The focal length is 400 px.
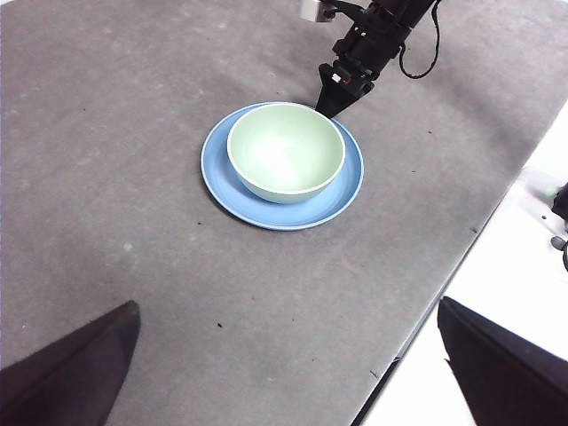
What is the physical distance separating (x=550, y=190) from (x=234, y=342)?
448 mm

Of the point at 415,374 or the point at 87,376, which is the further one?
the point at 415,374

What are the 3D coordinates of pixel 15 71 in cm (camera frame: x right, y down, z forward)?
(-39.1, -20.2, 57.4)

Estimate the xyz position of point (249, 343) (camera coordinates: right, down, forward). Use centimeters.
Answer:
(-4.0, 12.8, 39.9)

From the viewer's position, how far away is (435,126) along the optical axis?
0.584 m

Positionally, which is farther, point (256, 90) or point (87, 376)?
point (256, 90)

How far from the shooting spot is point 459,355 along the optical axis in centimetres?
10.7

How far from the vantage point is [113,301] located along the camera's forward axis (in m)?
0.410

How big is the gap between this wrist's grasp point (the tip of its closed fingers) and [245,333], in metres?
0.298

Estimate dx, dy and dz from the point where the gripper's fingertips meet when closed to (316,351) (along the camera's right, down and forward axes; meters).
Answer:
(0.024, 0.108, 0.277)

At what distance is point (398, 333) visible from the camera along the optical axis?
417 mm

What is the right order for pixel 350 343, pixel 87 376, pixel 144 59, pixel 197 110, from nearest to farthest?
pixel 87 376 < pixel 350 343 < pixel 197 110 < pixel 144 59

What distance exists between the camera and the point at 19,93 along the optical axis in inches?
21.71

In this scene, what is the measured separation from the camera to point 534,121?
60.6cm

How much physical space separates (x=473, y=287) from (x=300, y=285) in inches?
7.63

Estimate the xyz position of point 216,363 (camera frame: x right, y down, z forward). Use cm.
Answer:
(-7.1, 14.4, 38.7)

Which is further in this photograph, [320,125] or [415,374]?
[320,125]

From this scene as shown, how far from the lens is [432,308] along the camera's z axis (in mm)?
438

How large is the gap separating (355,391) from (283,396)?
68 millimetres

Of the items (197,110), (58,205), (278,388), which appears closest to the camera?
(278,388)

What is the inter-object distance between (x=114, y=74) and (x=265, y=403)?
19.32 inches

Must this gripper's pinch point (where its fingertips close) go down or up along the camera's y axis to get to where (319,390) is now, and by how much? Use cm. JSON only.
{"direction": "down", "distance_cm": 13.7}

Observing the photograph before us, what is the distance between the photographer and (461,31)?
71.5 centimetres

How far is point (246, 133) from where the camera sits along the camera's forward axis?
487 mm

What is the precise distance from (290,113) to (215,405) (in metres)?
0.336

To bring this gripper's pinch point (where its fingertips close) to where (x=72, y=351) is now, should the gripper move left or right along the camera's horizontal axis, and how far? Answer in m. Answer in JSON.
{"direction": "left", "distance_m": 0.050}

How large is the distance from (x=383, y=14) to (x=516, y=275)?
328mm
